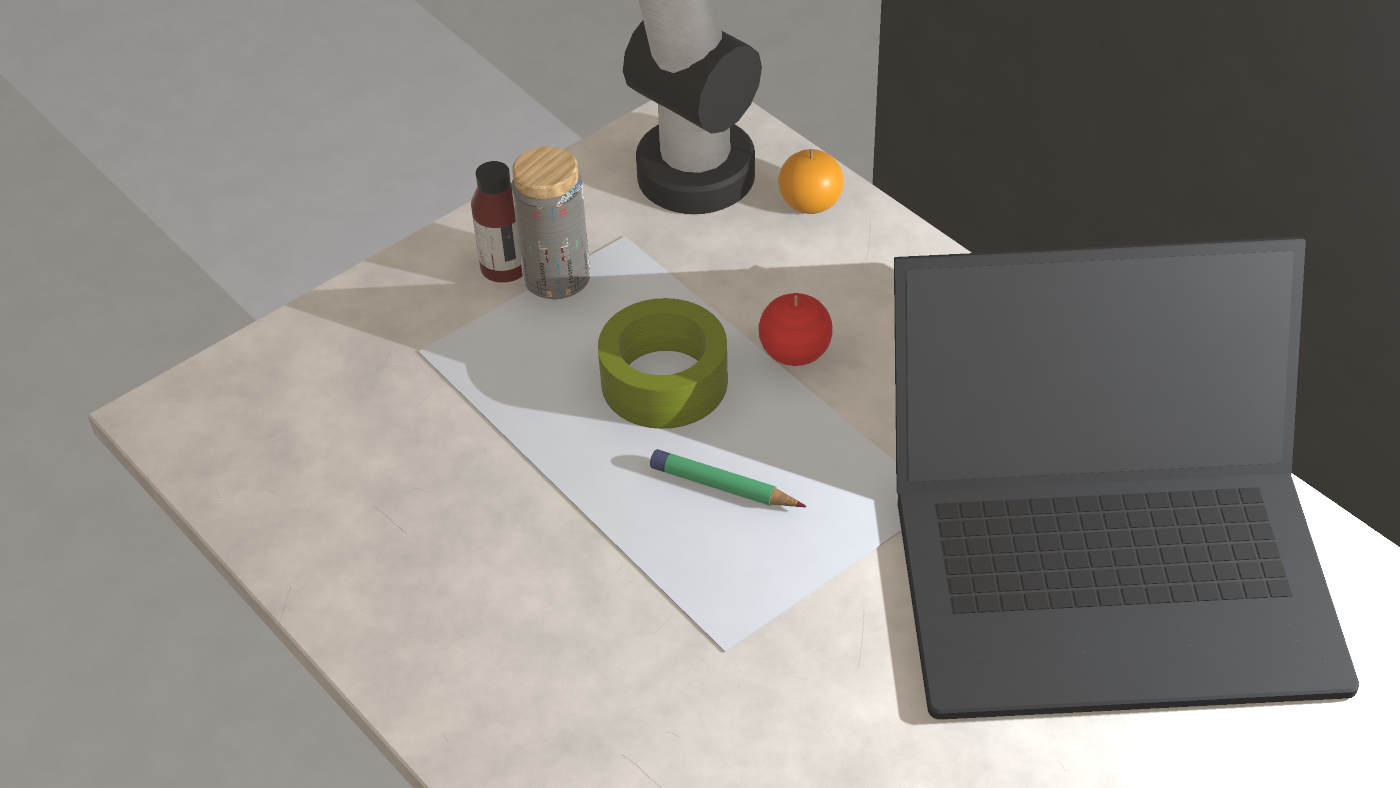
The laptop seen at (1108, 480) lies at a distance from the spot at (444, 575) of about 2 feet.
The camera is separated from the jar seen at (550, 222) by 6 feet.
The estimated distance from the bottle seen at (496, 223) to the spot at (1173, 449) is 2 feet.
